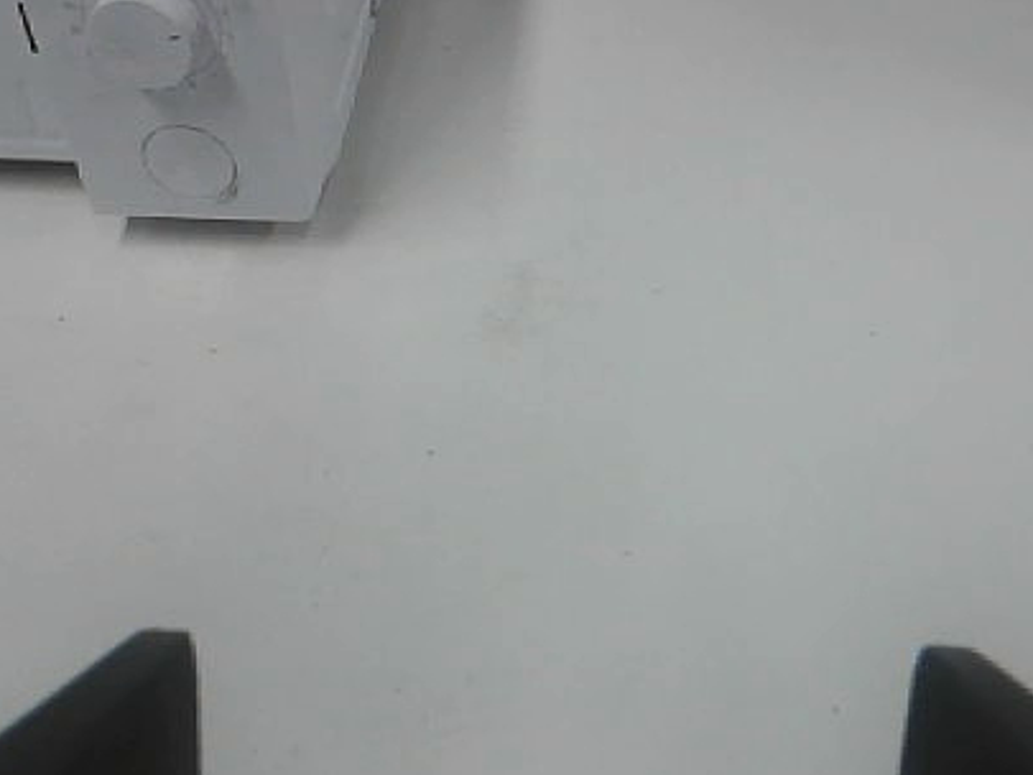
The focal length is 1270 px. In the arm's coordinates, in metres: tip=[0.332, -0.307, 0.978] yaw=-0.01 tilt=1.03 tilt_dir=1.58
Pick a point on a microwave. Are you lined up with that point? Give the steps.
Microwave: at (210, 11)
Going straight down, the gripper lands: below the image
Error right in the image ≈ -0.123 m
Error up in the image ≈ 0.341 m
Image right, in the arm's axes = (cos(yaw), sin(yaw)) = (cos(-0.01), sin(-0.01)) = (1.000, -0.010)
Image up, in the arm's axes = (-sin(yaw), cos(yaw)) = (0.010, 1.000)
Move = error right · image right + error up · image up = -0.123 · (1.000, -0.010) + 0.341 · (0.010, 1.000) = (-0.120, 0.342) m
Target = tip + move = (0.332, -0.307) + (-0.120, 0.342) = (0.212, 0.035) m
Length of the move = √((-0.120)² + 0.342²) = 0.362 m
Lined up (within 0.02 m)? 0.362 ≥ 0.02, so no
